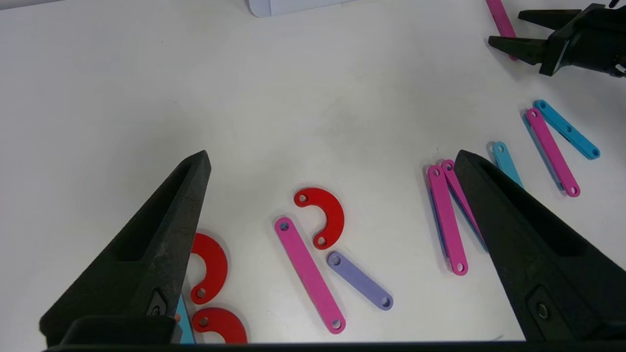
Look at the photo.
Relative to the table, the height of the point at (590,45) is 81 millimeters.
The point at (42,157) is 0 millimeters above the table.
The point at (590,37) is 84 millimeters above the table.
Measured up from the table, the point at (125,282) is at 266 millimeters.
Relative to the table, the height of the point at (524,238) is 271 millimeters.
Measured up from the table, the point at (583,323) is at 285 millimeters.
